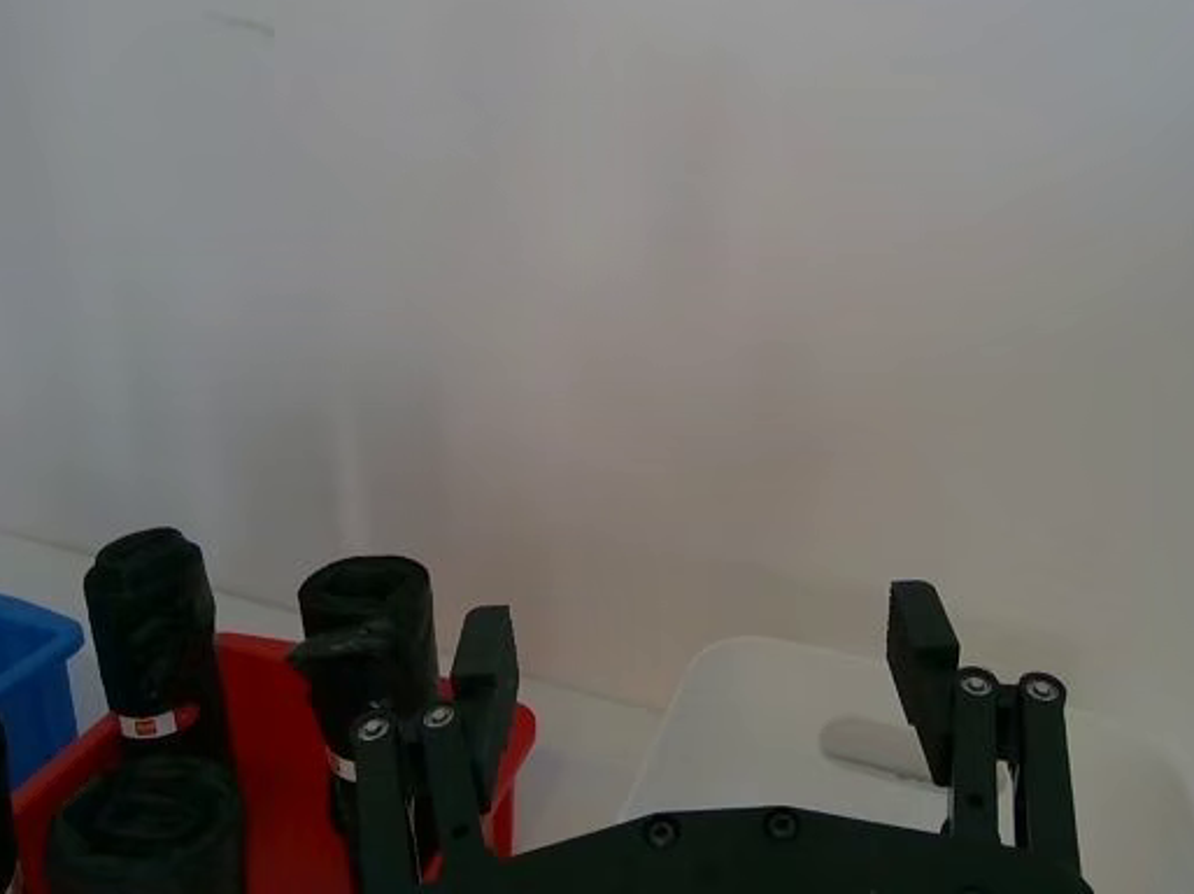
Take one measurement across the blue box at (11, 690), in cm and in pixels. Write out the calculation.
Actual span ≈ 8.3 cm
Edges: (11, 599), (11, 778)
Span in the image = 778 − 599 = 179 px
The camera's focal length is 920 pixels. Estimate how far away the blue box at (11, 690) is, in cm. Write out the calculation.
Distance from the camera = focal length × actual span ÷ span in the image = 920 × 8.3 ÷ 179 = 42.7 cm
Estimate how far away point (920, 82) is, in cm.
37.1
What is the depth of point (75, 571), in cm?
59.9
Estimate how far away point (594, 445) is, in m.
0.473
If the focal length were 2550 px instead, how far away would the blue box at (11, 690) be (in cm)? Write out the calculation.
Distance from the camera = focal length × actual span ÷ span in the image = 2550 × 8.3 ÷ 179 = 118.2 cm
